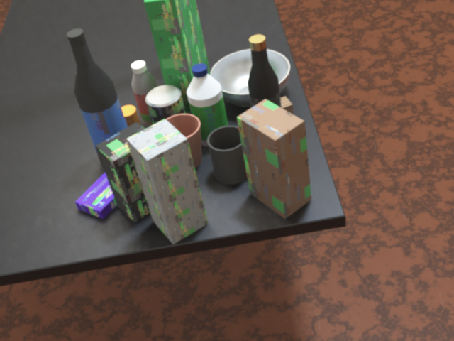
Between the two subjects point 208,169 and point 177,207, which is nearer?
point 177,207

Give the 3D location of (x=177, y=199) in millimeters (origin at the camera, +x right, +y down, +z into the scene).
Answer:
(-84, 50, 1081)

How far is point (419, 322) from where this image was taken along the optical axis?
1715 millimetres

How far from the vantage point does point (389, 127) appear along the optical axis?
7.645 ft

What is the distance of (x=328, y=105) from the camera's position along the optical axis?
8.142 ft

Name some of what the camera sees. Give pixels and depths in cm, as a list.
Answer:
- box (168,180): 104.6 cm

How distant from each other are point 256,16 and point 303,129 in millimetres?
731

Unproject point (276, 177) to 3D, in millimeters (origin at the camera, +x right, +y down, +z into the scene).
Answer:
(84, 13, 1081)

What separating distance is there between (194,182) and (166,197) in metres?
0.055

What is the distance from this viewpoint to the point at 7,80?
1.642 metres

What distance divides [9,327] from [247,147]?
3.859 ft

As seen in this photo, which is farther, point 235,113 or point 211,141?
point 235,113

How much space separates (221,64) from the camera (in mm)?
1443

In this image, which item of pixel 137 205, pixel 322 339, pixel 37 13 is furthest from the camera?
pixel 37 13

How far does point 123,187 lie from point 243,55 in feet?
1.628

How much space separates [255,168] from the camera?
112.4 cm

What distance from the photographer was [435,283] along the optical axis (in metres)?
1.800

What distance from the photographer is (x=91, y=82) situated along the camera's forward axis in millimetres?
1176
